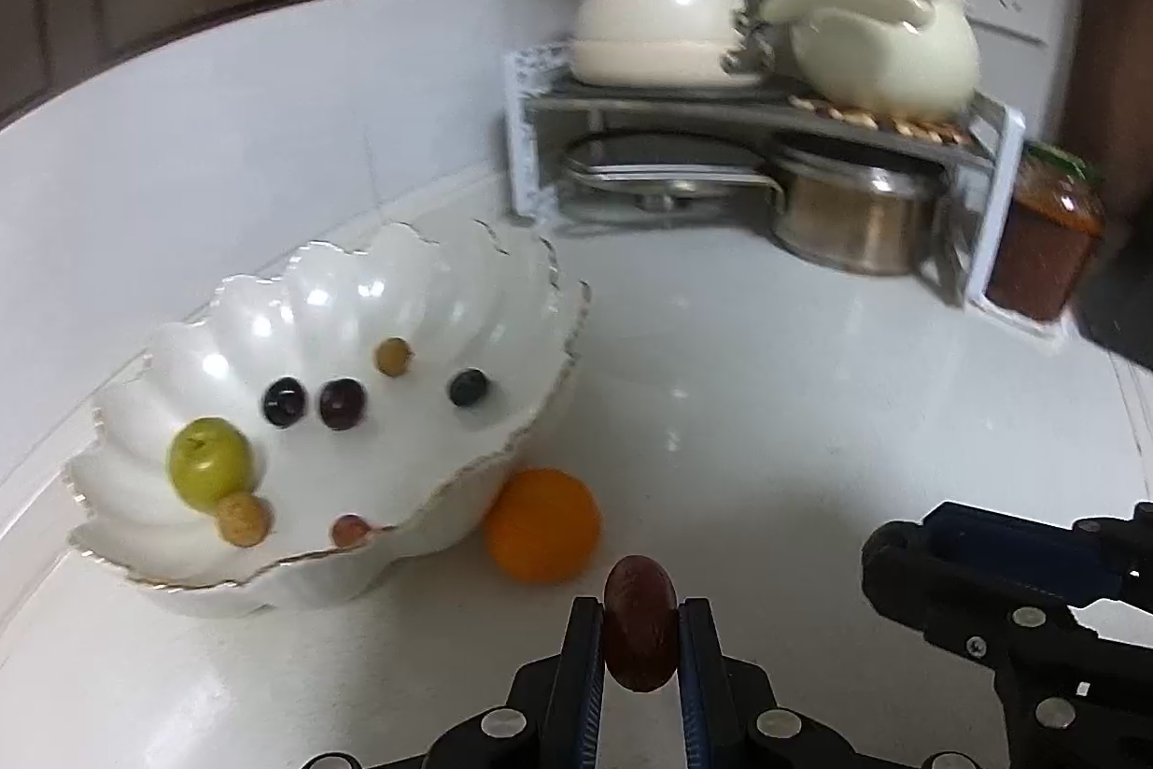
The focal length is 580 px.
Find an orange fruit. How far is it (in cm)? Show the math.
Pixel: (544, 514)
Edge pixels: (517, 579), (569, 475)
Apparent size = √((569 − 517)² + (579 − 475)²) = 116 px
True size ≈ 4.5 cm
Distance = focal length × true size ÷ apparent size = 580 × 4.5 ÷ 116 = 22.5 cm
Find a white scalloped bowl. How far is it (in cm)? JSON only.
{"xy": [420, 468], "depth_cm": 26.5}
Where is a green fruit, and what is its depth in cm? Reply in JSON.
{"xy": [207, 455], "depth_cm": 21.6}
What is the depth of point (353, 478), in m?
0.26
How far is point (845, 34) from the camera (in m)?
0.31
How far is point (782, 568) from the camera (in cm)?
23.3
